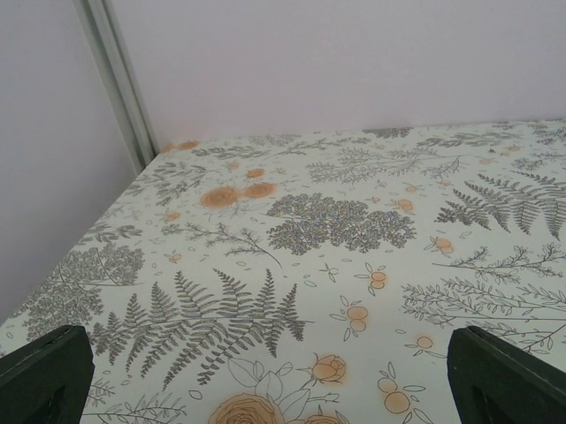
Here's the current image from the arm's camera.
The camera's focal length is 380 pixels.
Input: How far is the back wall at (373, 62) from me, looking through this camera? Tell me briefly.
Output: Roughly 44.0 centimeters from the viewpoint.
Input: How far is pixel (181, 216) from me, looking through this camera? Tell me briefly.
Output: Roughly 36.9 centimeters from the viewpoint.
Input: How far is pixel (3, 93) from me, looking through this camera? Tell me briefly.
Output: Roughly 31.9 centimeters from the viewpoint.
Input: How far is pixel (531, 50) from me, looking through this camera? Tell me briefly.
Output: Roughly 41.2 centimeters from the viewpoint.
Input: How far is pixel (554, 71) from me, looking through this camera? Tell me briefly.
Output: Roughly 42.0 centimeters from the viewpoint.
Input: How far is pixel (369, 38) from me, looking through this camera? Tell me briefly.
Output: Roughly 42.6 centimeters from the viewpoint.
